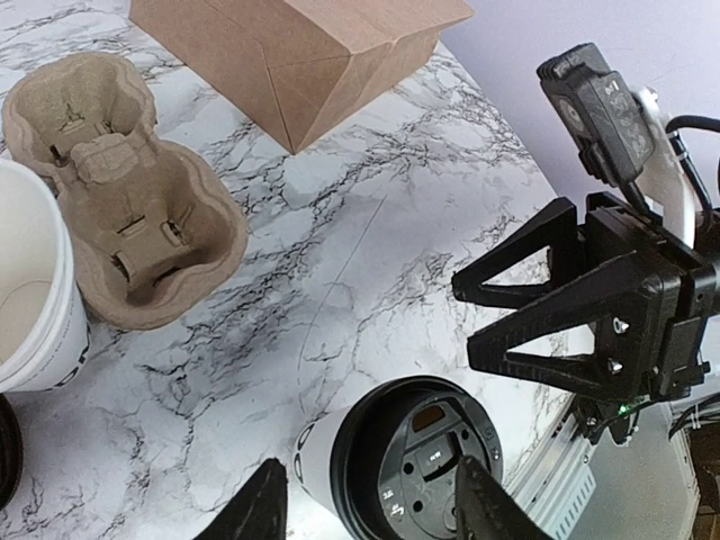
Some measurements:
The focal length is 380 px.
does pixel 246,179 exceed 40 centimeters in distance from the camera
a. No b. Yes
a.
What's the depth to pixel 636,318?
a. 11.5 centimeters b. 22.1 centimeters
a.
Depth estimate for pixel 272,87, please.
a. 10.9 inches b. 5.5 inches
a.
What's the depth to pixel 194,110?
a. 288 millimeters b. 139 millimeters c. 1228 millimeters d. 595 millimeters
a.
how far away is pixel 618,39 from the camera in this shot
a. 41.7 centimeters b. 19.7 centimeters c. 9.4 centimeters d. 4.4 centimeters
a.
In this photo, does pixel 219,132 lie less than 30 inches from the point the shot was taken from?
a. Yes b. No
a.
